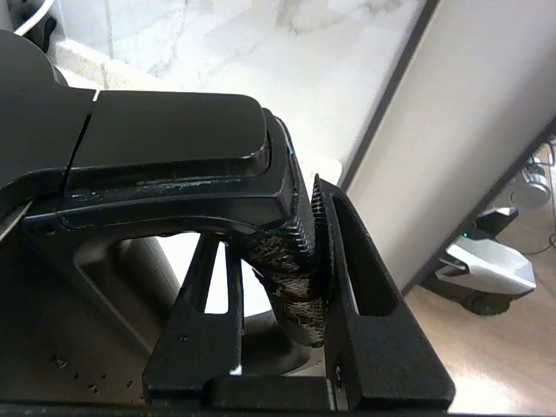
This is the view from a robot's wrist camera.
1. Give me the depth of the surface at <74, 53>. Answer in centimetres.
Approx. 52.7 centimetres.
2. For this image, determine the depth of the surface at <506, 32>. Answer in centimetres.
Approx. 33.3 centimetres.
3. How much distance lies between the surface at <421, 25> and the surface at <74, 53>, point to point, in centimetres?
Approx. 47.3 centimetres.
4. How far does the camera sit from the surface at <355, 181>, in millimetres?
Approx. 500 millimetres.
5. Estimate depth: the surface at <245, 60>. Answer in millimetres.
Approx. 451 millimetres.
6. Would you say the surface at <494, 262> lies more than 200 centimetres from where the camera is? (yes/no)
No.
